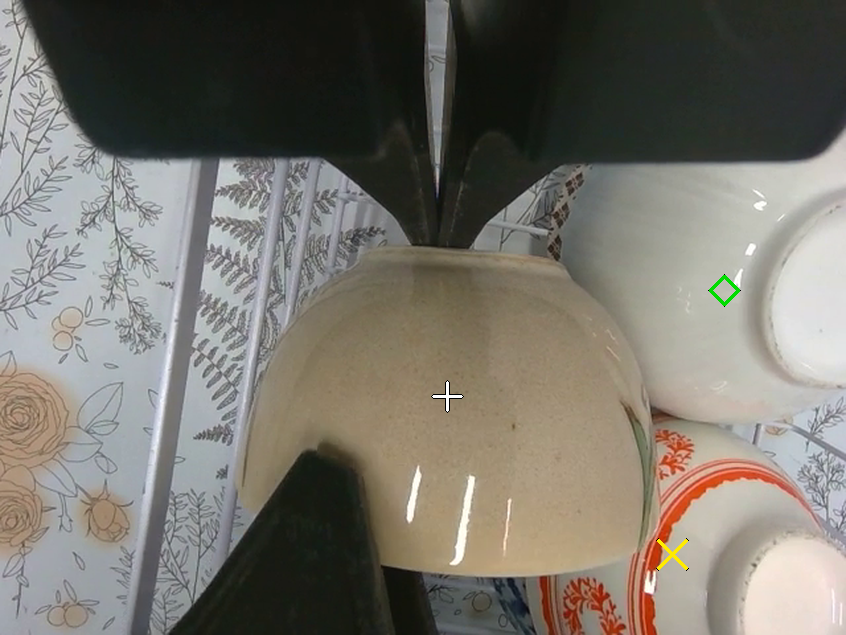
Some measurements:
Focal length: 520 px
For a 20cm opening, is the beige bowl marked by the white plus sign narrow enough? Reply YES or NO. YES.
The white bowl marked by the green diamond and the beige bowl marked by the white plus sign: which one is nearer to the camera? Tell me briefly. I'd say the beige bowl.
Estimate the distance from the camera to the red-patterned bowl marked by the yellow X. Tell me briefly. Around 14.4cm.
